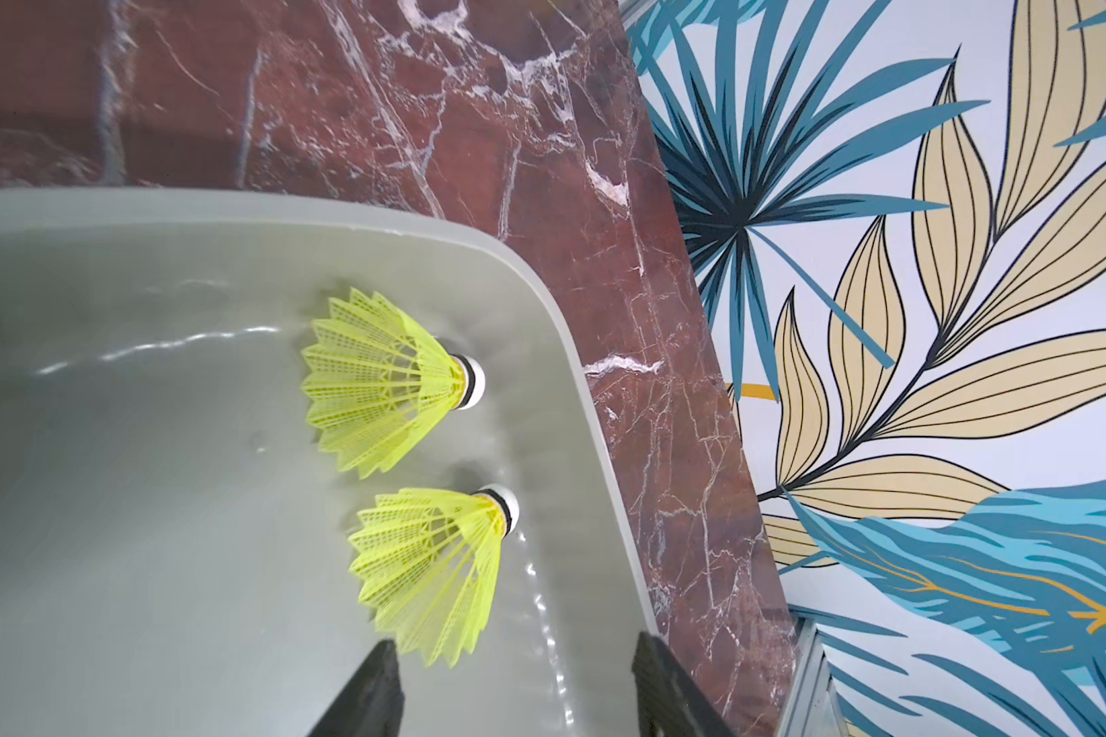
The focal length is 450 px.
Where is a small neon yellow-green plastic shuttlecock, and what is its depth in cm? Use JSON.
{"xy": [427, 543], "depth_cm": 21.1}
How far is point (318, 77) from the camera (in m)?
0.218
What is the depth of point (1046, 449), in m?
0.391
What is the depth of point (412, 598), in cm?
19.8
